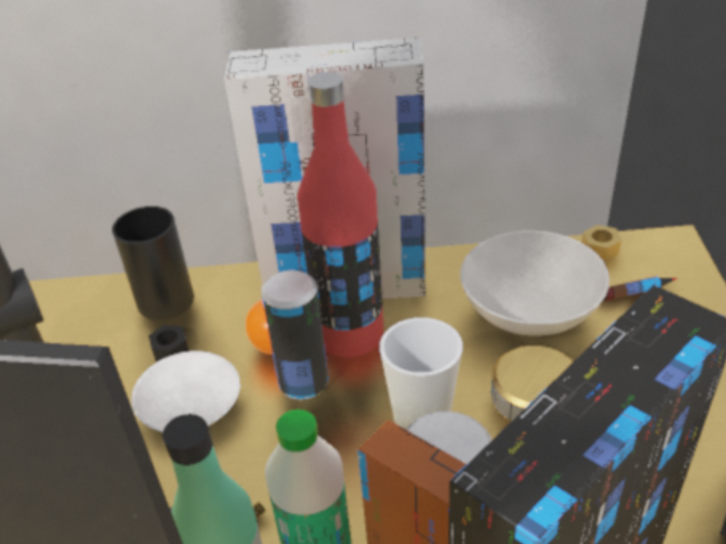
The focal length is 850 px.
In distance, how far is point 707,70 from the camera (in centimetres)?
264.3

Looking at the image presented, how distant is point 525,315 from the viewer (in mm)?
933

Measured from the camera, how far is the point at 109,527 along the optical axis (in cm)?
28.1

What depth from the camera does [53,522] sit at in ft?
0.93

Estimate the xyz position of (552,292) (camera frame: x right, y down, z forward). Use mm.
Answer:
(212, 25, 958)

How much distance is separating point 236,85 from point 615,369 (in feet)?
1.55

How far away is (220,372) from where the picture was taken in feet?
2.89

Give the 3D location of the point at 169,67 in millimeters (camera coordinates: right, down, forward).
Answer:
(-273, -286, 1212)

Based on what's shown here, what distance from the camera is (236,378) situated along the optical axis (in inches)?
33.78

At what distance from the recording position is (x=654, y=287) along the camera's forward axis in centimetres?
53.1

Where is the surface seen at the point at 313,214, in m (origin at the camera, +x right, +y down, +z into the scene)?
(-0.046, -0.052, 0.792)

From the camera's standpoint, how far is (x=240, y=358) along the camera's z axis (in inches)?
35.92

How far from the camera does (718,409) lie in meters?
0.82

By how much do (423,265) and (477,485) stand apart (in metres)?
0.53
